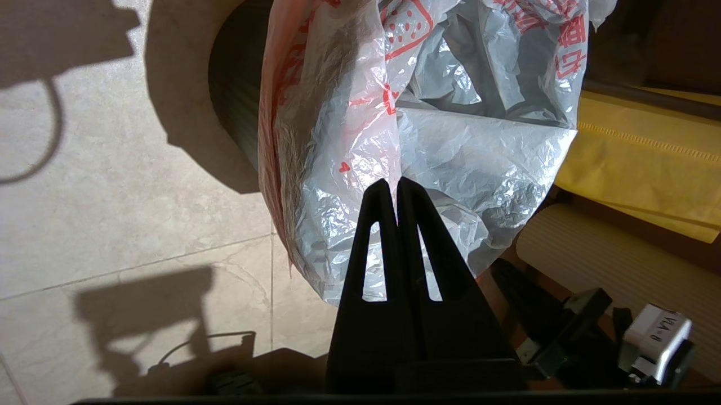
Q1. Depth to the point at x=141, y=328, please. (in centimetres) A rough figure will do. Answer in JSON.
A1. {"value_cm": 46}

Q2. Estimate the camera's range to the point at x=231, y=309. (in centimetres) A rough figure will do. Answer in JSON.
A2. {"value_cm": 54}

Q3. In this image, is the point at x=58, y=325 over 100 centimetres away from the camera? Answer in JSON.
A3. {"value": false}

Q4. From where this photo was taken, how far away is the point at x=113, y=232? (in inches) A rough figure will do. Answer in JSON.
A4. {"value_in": 16}

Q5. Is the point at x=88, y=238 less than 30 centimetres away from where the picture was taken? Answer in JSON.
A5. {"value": false}

